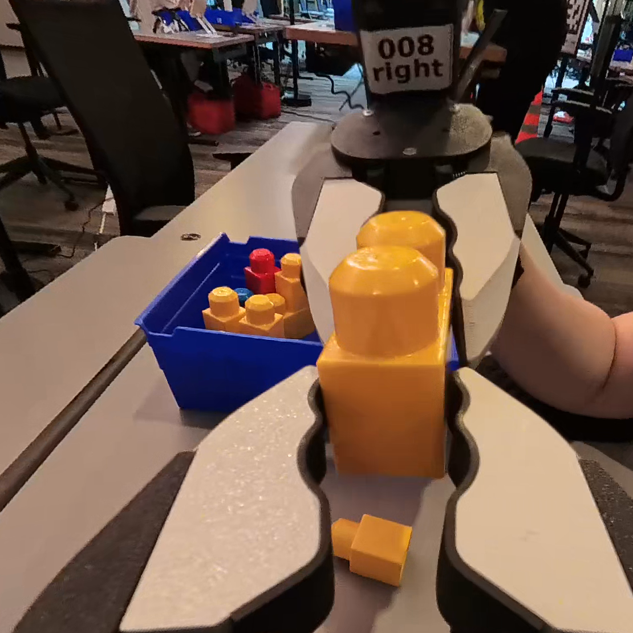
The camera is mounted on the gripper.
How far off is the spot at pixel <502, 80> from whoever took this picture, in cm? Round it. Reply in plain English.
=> The camera is separated from the spot at pixel <502, 80> by 190 centimeters.
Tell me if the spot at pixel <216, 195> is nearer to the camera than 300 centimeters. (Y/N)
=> Y
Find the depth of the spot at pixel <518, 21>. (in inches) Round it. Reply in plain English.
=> The spot at pixel <518, 21> has a depth from the camera of 71 inches.
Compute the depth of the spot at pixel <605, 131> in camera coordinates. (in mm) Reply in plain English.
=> Relative to the camera, the spot at pixel <605, 131> sits at a depth of 2296 millimeters.
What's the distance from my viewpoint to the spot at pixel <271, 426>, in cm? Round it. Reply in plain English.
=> Relative to the camera, the spot at pixel <271, 426> sits at a depth of 10 centimeters.
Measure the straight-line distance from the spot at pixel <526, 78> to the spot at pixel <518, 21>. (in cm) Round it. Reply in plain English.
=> In the real scene, the spot at pixel <526, 78> and the spot at pixel <518, 21> are separated by 19 centimeters, point to point.
